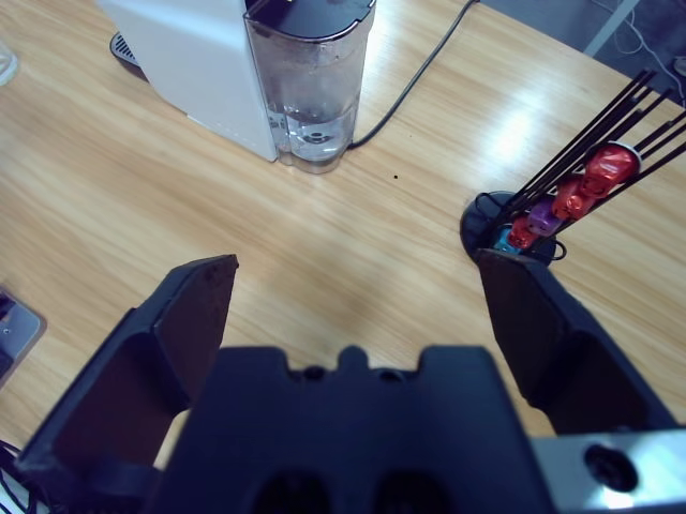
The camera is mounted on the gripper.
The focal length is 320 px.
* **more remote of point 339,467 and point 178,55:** point 178,55
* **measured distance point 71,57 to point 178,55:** 252mm
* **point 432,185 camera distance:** 390mm
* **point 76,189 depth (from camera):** 350mm
